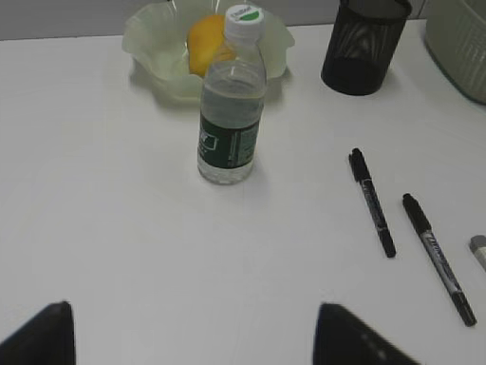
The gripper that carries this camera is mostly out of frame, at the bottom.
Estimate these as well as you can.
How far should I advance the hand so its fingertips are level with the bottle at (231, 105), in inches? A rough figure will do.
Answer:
13 inches.
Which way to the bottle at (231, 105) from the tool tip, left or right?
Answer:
Right.
